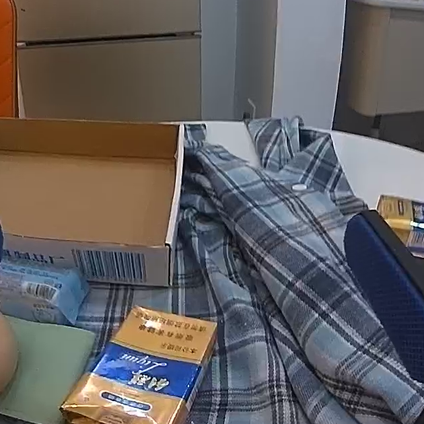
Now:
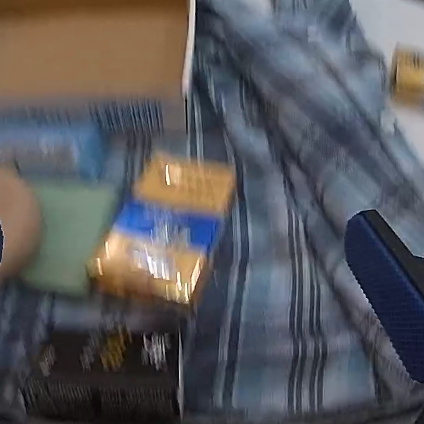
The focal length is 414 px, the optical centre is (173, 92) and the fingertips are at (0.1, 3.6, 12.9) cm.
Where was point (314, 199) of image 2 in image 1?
[296, 346]
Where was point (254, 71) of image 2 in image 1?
[239, 223]
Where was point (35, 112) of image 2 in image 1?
[19, 250]
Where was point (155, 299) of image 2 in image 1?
out of view
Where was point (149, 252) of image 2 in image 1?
[126, 392]
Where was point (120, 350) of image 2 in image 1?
out of view
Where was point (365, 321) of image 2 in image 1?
out of view
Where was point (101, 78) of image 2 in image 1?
[86, 226]
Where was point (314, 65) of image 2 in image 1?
[299, 217]
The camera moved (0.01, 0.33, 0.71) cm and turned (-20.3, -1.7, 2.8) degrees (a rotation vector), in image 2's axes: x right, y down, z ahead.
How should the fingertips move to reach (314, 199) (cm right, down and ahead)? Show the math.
In image 1: (296, 346)
Lens distortion: too large to triangulate
Depth ≈ 22.4 cm
Right of the camera ≈ 8.1 cm
Down from the camera ≈ 6.2 cm
Offset = (right, down, depth) - fingertips = (8.1, 6.2, 22.4) - (0.1, 3.6, 12.9) = (8.0, 2.6, 9.5) cm
Would the fingertips close on that exact spot? no
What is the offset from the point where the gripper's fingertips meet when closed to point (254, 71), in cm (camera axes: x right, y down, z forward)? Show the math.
In image 1: (239, 223)
Lens distortion: small
Without the rotation = (239, 223) rotated by (20.3, 1.7, -2.8) degrees = (251, 69)
Shift in x = 251 - 254 = -3 px, too small to triangulate
Depth ≈ 29.7 cm
Right of the camera = (x - centre x) * depth / focal length = (254 - 173) * 29.7 / 414 = 5.8 cm
Down from the camera = (y - centre y) * depth / focal length = (71 - 92) * 29.7 / 414 = -1.5 cm
Offset = (right, down, depth) - fingertips = (5.8, -1.5, 29.7) - (0.1, 3.6, 12.9) = (5.7, -5.1, 16.8) cm
Would the fingertips close on that exact spot? no
